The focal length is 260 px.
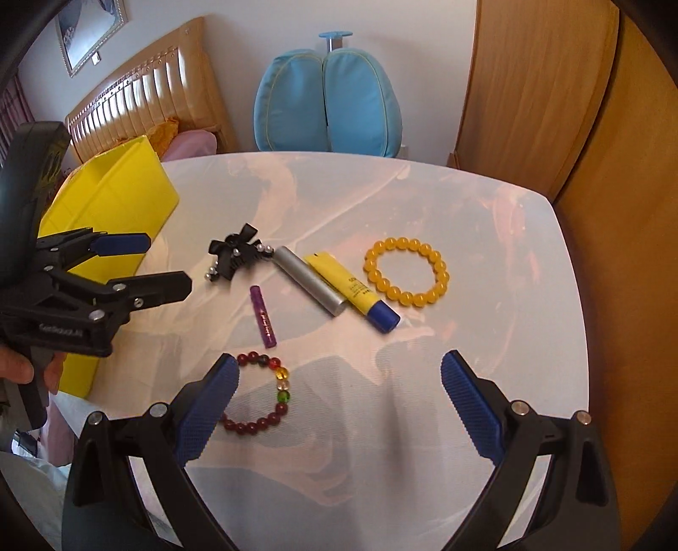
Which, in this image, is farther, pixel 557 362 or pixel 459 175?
pixel 459 175

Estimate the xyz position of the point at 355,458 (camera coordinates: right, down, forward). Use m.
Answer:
(0.010, 0.129, 0.157)

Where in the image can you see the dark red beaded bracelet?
(259, 394)

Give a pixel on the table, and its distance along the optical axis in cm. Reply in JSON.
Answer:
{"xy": [487, 254], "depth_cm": 23.9}

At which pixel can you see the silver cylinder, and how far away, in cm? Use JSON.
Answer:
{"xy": [312, 286], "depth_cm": 22.1}

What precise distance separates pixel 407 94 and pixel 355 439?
110.2cm

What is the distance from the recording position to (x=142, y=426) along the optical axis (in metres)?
0.054

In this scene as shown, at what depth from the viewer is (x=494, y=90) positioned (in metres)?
0.465

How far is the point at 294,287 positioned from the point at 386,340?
0.313ft

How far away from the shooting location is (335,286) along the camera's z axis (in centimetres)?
21.7

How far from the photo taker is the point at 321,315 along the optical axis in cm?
21.9

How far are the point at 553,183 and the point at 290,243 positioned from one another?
39.8 cm

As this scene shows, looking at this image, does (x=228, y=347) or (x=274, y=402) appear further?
(x=228, y=347)

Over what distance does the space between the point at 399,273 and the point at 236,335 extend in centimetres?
15.7

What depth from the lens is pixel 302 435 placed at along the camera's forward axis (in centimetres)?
16.8

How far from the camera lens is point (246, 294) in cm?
23.4

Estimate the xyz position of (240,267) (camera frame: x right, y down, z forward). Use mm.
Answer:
(-104, -15, 251)

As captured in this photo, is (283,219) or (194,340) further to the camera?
(283,219)

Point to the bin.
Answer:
(115, 204)

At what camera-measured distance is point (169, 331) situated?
0.217 m

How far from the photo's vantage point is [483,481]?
0.134 m
